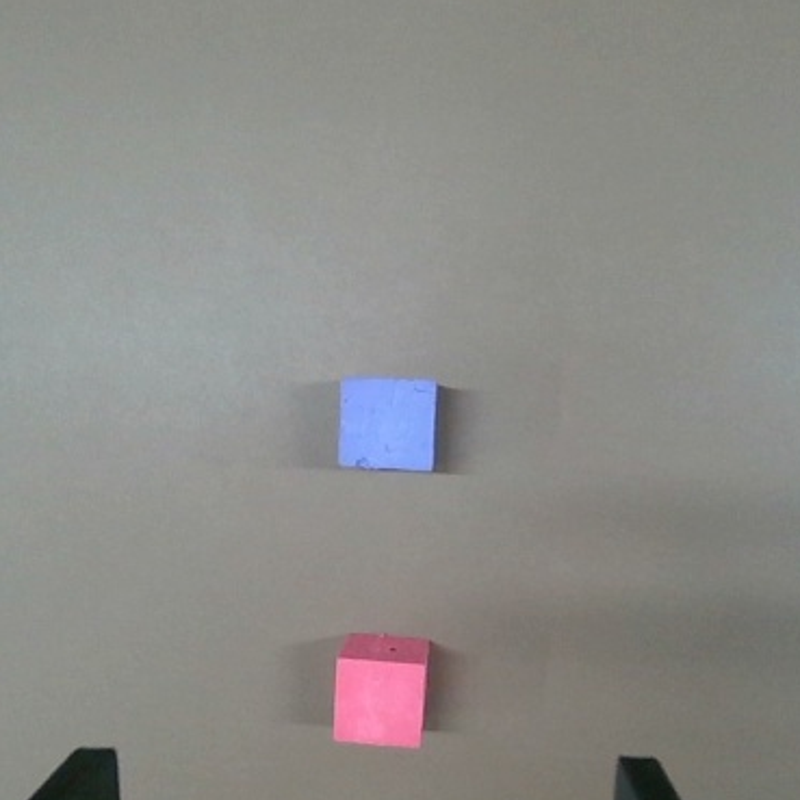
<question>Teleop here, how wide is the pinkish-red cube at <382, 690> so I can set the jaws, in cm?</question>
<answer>roughly 6.5 centimetres</answer>
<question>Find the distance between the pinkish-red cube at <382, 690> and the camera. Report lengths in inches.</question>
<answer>roughly 22.3 inches</answer>
